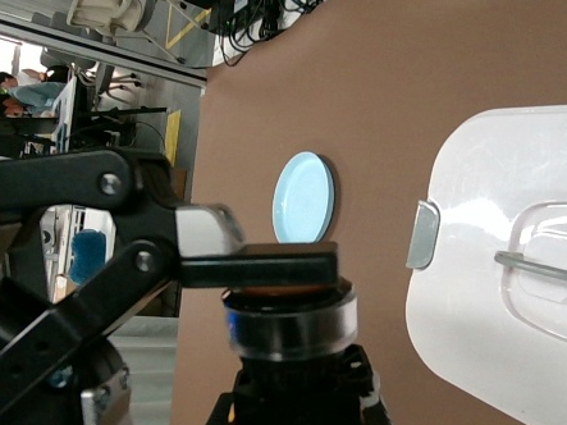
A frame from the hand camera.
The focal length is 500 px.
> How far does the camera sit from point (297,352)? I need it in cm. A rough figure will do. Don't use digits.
Twelve centimetres
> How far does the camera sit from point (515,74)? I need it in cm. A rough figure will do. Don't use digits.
Fifty-eight centimetres
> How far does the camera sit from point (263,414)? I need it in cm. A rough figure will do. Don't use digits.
Thirteen centimetres
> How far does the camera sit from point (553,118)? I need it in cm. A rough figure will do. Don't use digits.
Thirty-eight centimetres
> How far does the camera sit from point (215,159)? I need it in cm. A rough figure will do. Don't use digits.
One hundred thirty-seven centimetres
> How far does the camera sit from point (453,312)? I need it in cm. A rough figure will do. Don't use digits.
Forty-four centimetres
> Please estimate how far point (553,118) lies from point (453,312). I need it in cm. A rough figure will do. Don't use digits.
Nineteen centimetres
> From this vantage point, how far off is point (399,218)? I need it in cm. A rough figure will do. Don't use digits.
Seventy-two centimetres
